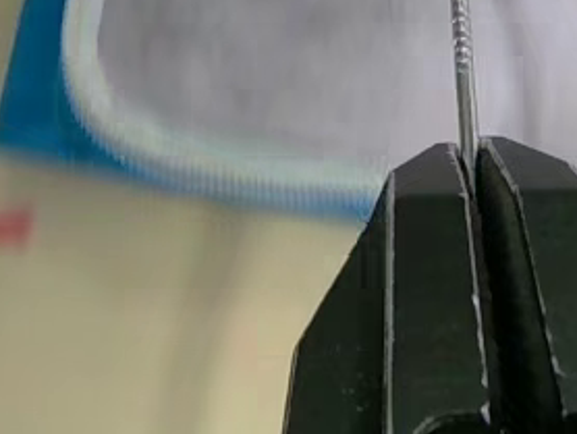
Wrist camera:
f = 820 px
From where the picture was taken, the point at (117, 123) is about 0.124 m away.
From where the picture was taken, the point at (405, 235) is about 0.071 m away.
From where the picture was taken, the point at (436, 341) is about 0.062 m away.
From where the picture was taken, the point at (50, 219) is about 0.131 m away.
